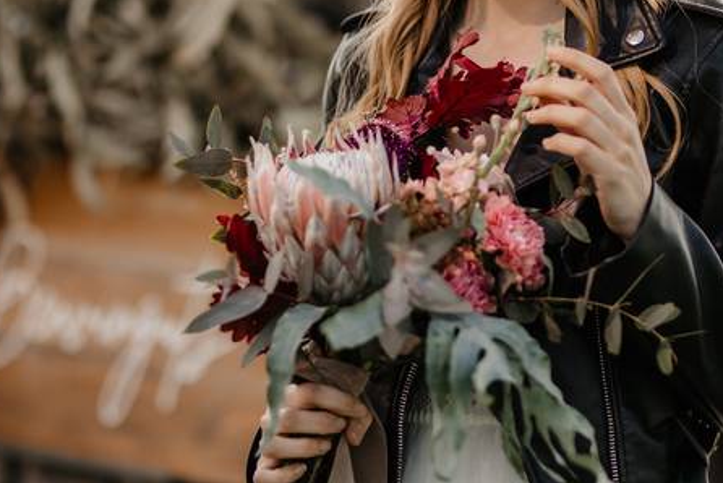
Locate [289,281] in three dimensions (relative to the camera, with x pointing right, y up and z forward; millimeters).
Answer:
(-68, -37, 1468)

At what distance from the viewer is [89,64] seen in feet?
10.7

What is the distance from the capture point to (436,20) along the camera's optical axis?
1.81 m

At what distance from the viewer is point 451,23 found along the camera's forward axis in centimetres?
181

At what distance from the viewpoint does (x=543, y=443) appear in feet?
5.22

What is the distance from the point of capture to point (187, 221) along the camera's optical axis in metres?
3.17

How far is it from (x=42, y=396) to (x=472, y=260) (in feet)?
6.60

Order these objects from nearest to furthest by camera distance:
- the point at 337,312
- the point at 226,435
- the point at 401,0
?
the point at 337,312 < the point at 401,0 < the point at 226,435

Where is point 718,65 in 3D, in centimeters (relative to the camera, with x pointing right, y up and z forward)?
(37, 18, 162)

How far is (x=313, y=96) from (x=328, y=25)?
1.45ft

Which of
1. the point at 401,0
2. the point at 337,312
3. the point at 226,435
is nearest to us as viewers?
the point at 337,312

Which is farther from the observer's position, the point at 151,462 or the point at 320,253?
the point at 151,462

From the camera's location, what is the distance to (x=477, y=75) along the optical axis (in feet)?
4.98

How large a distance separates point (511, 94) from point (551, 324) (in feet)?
0.75

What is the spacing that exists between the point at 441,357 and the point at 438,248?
0.32 ft

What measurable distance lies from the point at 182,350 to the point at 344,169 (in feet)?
5.52

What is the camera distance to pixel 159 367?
3110 mm

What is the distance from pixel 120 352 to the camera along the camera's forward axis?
10.4 feet

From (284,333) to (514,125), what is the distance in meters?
0.29

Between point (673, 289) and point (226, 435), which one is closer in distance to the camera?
point (673, 289)

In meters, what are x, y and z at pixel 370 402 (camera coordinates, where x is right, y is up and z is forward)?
(0.01, -0.16, 1.60)

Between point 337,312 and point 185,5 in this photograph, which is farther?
point 185,5

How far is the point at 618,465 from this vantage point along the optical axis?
1.60m
